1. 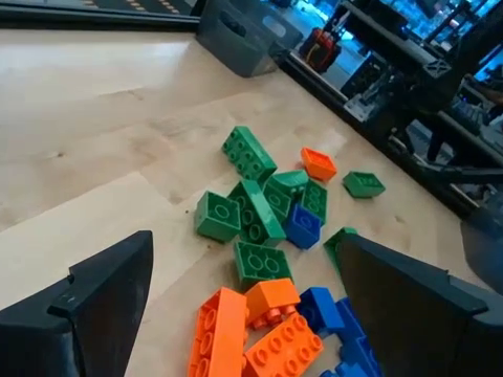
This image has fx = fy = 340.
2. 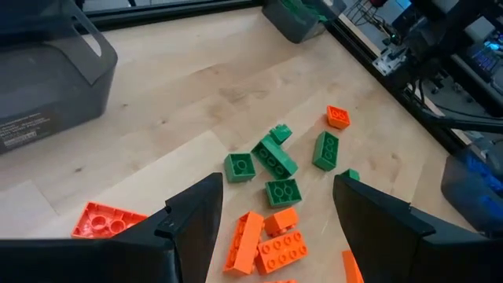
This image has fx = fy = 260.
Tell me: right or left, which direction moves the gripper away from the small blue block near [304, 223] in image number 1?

left

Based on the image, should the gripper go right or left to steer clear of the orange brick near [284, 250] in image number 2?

left

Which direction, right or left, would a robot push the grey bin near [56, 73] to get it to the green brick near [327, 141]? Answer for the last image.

right

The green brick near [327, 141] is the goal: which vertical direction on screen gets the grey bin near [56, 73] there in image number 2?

down

